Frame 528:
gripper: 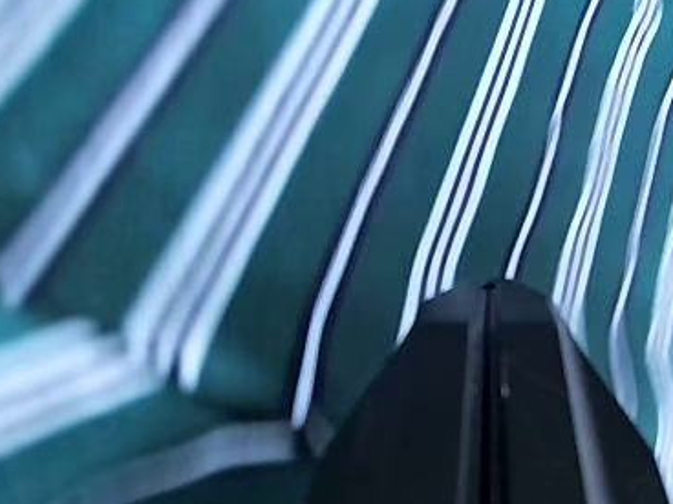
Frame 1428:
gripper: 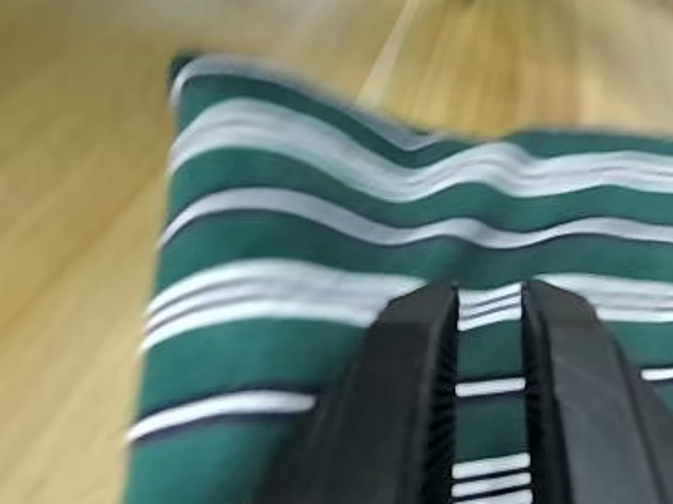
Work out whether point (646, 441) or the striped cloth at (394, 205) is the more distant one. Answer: The striped cloth at (394, 205)
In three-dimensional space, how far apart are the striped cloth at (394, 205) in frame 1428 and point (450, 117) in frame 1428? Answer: 62mm
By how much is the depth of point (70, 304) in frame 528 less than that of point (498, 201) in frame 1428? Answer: 32mm
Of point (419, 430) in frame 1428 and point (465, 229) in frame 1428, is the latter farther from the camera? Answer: Yes
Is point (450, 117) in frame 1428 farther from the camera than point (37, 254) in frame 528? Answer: Yes
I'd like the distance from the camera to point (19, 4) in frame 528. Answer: 135mm
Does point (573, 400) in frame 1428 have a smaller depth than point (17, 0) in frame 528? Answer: Yes
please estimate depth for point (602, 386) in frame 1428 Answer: 64mm
